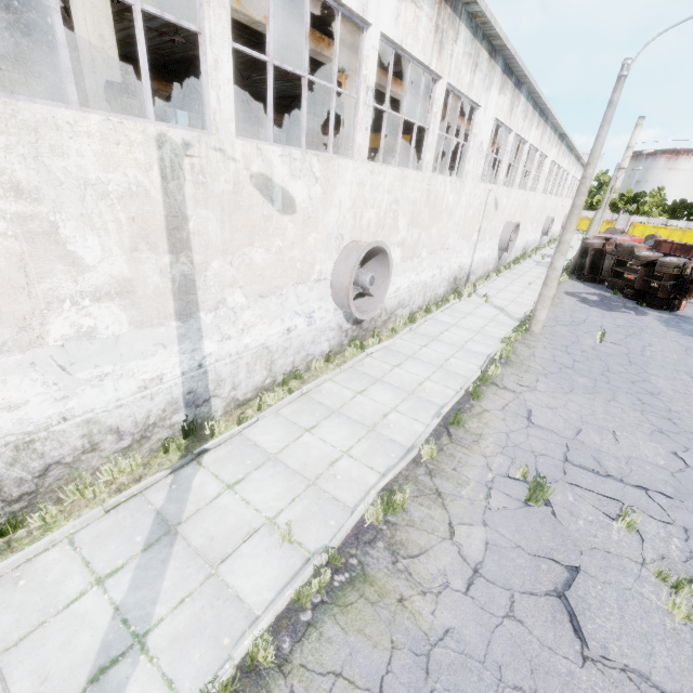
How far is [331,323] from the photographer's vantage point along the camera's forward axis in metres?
9.97

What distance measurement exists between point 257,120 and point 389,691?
31.3 m

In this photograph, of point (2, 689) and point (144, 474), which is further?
point (144, 474)

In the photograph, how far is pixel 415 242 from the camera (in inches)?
501

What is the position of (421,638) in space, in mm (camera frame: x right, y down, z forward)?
(916, 3553, 4219)

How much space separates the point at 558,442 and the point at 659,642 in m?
3.94

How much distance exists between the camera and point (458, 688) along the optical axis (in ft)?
12.6

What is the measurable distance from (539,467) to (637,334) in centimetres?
1237

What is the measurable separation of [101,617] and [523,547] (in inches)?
230

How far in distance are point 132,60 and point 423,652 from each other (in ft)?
89.9

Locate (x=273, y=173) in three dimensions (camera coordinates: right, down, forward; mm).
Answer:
(-1409, -3329, 6680)

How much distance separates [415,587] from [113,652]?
365cm

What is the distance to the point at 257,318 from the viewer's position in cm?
755

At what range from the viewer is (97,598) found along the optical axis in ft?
14.1

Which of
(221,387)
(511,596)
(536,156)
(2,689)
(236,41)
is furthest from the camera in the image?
(536,156)

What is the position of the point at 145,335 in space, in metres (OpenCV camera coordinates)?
(-3.28, -0.19, 5.66)

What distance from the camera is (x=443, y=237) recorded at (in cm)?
1481

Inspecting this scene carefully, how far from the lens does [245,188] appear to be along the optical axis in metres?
6.29

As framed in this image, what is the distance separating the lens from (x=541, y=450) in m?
7.57

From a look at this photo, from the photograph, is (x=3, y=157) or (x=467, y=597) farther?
(x=467, y=597)

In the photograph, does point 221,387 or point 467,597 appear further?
point 221,387

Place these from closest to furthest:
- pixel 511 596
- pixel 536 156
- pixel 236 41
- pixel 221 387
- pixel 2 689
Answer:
pixel 2 689 → pixel 511 596 → pixel 221 387 → pixel 236 41 → pixel 536 156

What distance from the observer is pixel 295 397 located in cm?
848
